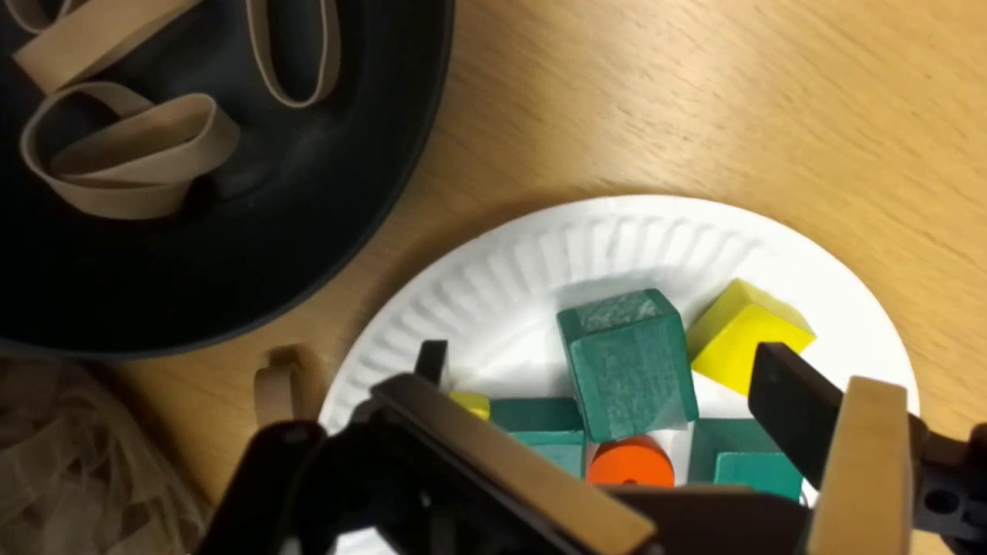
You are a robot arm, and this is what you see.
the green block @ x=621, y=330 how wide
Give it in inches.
Approx. 1.5 inches

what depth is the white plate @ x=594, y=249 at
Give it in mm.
Approx. 191 millimetres

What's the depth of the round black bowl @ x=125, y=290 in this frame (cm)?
Approx. 16.3 centimetres

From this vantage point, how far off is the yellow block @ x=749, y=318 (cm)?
Approx. 18.6 centimetres

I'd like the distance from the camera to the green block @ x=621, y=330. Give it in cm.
Approx. 18.1 centimetres

